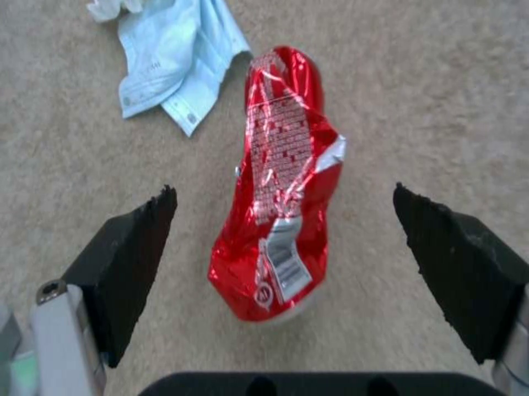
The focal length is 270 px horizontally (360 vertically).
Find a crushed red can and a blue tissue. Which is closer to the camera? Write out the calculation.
Crushed red can: pixel (281, 182), depth ≈ 13.5 cm
Blue tissue: pixel (176, 71), depth ≈ 21.1 cm
Comparison: 13.5 < 21.1
Closer: crushed red can
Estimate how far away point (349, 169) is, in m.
0.19
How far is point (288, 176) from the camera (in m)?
0.13
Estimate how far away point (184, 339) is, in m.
0.17
